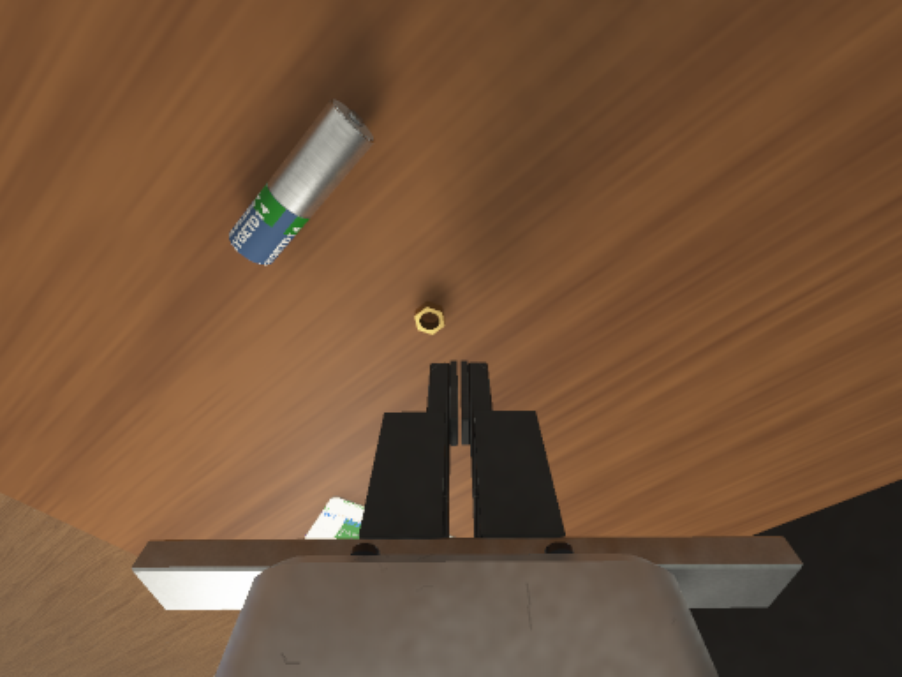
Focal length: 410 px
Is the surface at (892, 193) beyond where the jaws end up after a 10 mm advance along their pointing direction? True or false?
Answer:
true
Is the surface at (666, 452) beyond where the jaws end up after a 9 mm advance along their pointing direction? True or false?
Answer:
true
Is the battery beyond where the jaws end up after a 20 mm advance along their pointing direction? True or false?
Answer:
false
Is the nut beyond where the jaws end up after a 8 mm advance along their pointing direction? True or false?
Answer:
true
